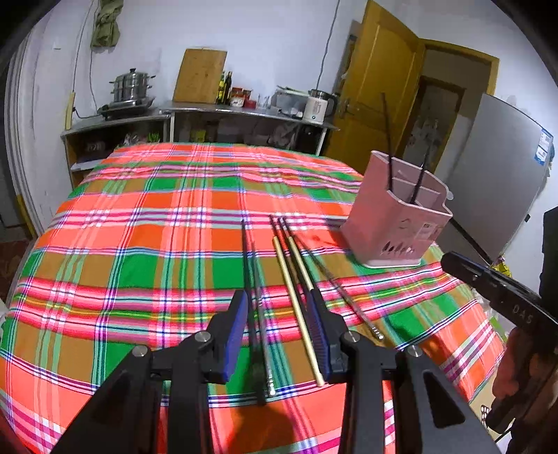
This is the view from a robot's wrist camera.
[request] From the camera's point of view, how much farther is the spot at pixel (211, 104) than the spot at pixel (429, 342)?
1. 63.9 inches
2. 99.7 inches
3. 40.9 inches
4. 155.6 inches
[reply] 3.
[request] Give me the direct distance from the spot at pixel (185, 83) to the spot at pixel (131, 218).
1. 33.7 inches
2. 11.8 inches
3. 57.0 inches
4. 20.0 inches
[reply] 3.
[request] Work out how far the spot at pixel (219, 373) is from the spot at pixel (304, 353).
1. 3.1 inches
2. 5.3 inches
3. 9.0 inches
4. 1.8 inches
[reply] 2.
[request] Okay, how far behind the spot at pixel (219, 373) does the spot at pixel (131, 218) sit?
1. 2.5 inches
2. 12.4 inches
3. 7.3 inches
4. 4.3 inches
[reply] 3.
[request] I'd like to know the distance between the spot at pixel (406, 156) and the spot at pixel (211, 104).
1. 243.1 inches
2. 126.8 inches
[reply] 2.
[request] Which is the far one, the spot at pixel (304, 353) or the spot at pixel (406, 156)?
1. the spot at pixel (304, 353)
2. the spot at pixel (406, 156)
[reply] 2.
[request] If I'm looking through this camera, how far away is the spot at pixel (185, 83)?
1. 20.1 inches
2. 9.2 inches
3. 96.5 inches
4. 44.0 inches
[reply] 4.
